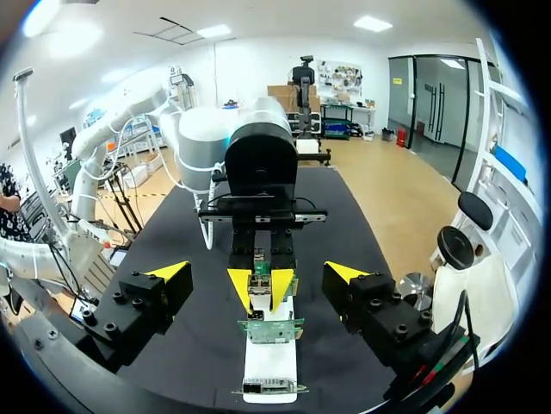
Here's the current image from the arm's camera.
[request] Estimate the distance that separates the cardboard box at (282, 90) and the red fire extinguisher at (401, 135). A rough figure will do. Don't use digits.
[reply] Two hundred eighty centimetres.
